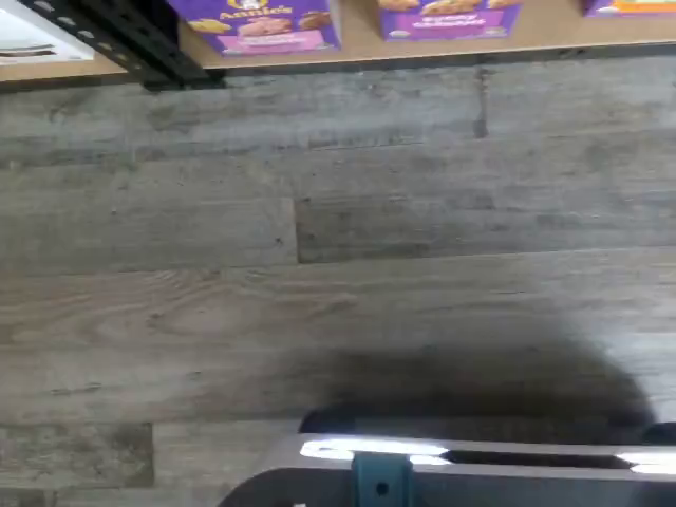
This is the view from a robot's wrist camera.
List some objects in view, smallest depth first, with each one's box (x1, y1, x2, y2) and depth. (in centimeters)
1. purple snack box: [169, 0, 340, 56]; 62.0 cm
2. black metal shelf: [19, 0, 223, 90]; 62.5 cm
3. white box: [0, 0, 94, 65]; 66.8 cm

